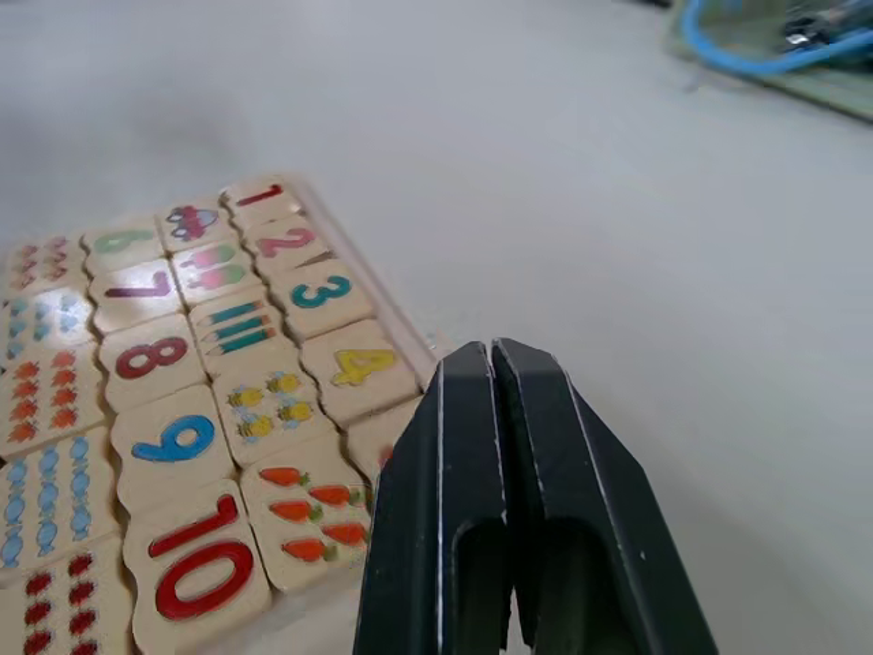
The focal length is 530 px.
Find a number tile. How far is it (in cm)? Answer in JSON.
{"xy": [304, 494], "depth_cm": 13.3}
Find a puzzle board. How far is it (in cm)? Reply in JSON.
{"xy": [201, 348], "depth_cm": 16.9}
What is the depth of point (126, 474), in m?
0.138
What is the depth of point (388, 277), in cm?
19.6
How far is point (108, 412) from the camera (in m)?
0.152
